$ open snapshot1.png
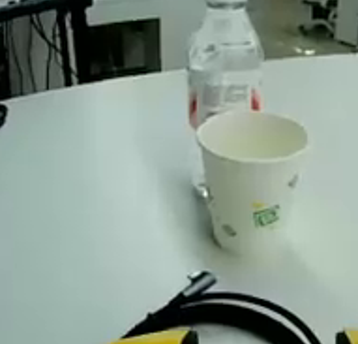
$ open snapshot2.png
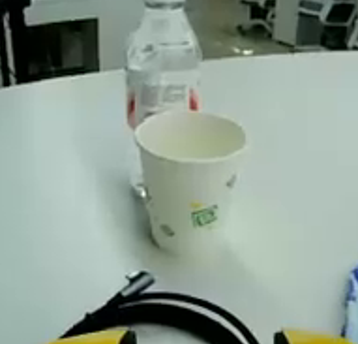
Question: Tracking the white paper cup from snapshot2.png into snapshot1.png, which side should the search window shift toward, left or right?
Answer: right

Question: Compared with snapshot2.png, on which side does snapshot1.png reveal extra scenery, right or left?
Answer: left

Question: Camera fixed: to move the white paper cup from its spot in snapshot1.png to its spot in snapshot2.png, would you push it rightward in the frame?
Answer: no

